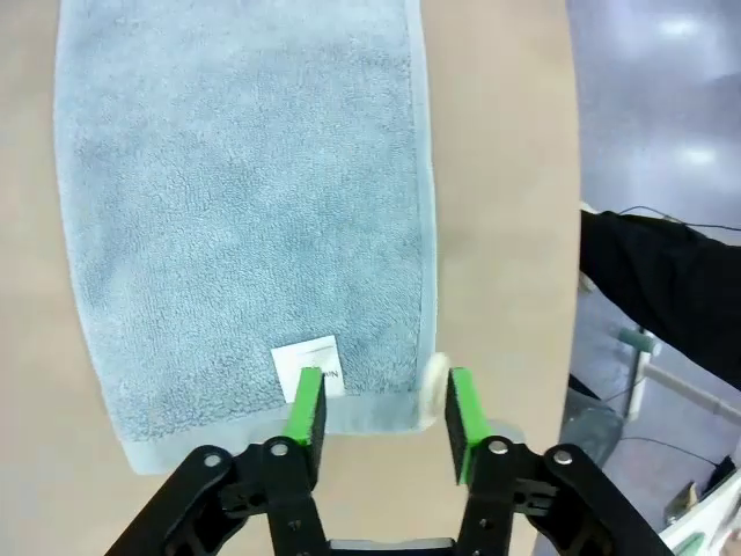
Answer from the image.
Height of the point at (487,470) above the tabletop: 13 cm.
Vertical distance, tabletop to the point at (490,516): 14 cm.
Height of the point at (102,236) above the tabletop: 0 cm.
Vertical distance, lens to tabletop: 20 cm.
